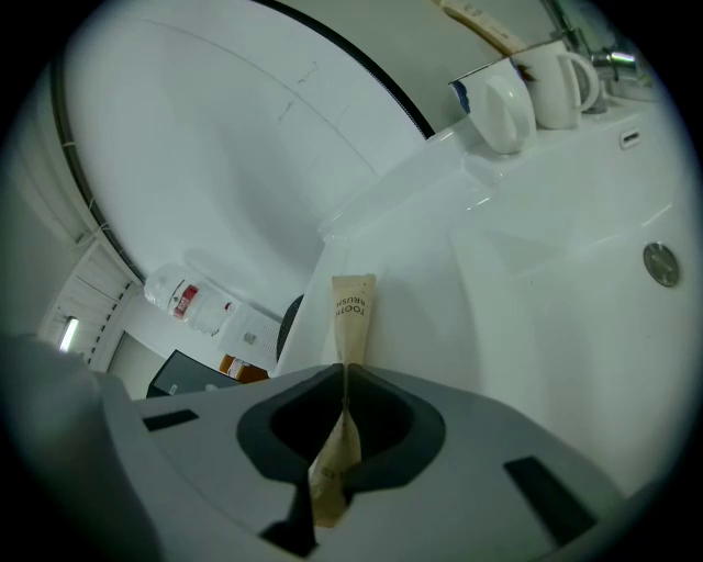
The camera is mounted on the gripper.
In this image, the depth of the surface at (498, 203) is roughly 5 inches.
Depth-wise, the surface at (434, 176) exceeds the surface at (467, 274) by 3 inches.
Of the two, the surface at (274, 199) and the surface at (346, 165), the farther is the surface at (274, 199).
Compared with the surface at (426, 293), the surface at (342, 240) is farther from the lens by 7 inches.
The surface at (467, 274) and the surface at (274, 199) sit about 15 inches from each other.
